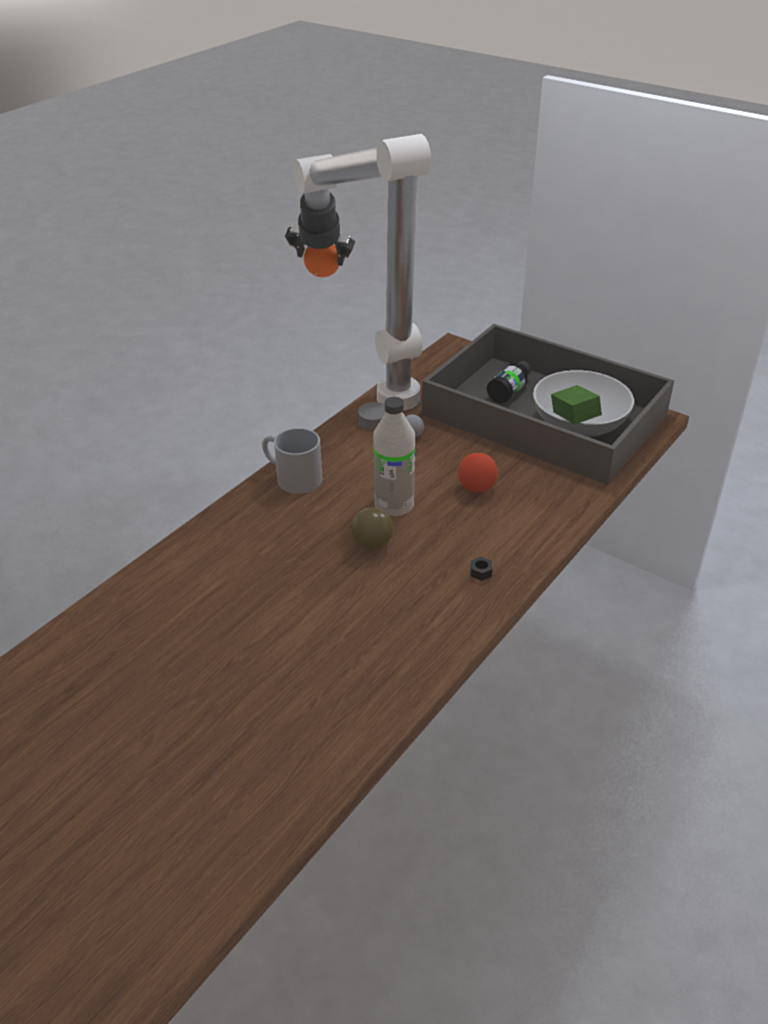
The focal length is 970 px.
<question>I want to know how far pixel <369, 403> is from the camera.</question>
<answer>Approx. 1.81 m.</answer>
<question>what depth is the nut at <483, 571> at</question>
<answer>Approx. 1.46 m.</answer>
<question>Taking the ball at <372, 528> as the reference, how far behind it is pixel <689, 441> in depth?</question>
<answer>Approx. 0.77 m.</answer>
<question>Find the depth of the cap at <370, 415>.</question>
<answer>Approx. 1.78 m.</answer>
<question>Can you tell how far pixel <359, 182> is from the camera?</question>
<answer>Approx. 4.65 m.</answer>
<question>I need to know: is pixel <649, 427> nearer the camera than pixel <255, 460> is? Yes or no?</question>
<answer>Yes.</answer>
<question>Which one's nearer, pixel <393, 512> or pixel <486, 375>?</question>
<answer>Pixel <393, 512>.</answer>
